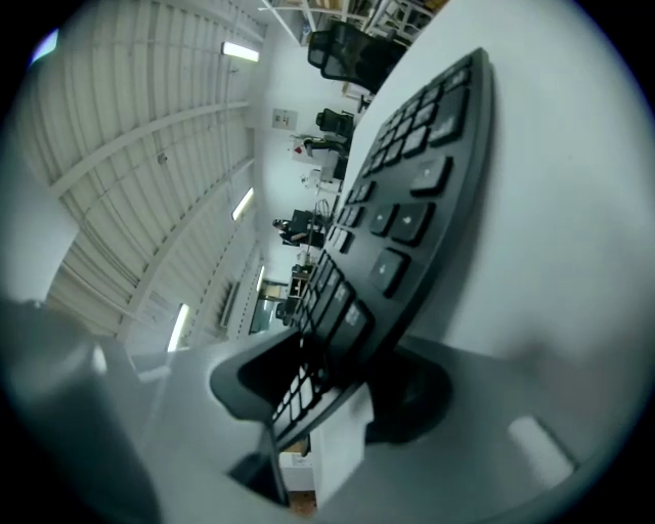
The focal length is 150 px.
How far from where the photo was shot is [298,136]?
3.02 metres

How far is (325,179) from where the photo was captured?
3793 millimetres

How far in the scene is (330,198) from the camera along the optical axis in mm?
4333

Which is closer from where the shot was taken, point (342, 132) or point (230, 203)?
point (342, 132)

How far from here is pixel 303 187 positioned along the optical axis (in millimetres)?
4111

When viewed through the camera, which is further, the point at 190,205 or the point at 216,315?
the point at 216,315

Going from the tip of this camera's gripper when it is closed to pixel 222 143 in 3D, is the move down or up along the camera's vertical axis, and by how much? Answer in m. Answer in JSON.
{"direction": "up", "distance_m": 2.306}

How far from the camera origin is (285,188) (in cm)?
418.0

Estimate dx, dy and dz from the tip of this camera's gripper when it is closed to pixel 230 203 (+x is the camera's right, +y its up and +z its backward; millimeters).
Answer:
(-2475, 1388, -3259)

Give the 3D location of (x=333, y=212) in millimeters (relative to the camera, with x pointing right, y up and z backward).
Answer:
(88, 1382, -4718)

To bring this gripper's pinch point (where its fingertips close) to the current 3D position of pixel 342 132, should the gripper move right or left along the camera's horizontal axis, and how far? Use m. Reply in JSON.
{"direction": "right", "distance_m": 0.204}

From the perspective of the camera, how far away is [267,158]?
137.74 inches

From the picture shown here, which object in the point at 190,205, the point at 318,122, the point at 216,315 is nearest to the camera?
the point at 190,205

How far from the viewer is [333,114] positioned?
2.44m

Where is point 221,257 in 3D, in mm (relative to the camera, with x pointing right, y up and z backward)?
(-2735, -20, -3431)

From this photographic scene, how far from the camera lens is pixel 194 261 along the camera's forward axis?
2.39m

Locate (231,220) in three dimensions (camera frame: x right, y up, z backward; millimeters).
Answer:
(-2592, 950, -3624)

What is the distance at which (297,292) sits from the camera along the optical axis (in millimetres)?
4184

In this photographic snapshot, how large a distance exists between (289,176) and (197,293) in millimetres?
3591

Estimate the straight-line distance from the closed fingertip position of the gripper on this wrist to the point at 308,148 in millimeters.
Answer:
2910

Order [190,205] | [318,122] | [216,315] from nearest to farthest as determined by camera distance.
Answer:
[190,205]
[318,122]
[216,315]

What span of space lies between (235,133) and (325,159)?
84.66 inches

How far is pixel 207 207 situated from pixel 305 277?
299.2 cm

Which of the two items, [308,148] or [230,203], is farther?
[230,203]

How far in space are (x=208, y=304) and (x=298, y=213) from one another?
280.3cm

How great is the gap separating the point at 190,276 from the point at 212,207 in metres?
1.45

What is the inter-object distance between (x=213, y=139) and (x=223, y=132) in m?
0.36
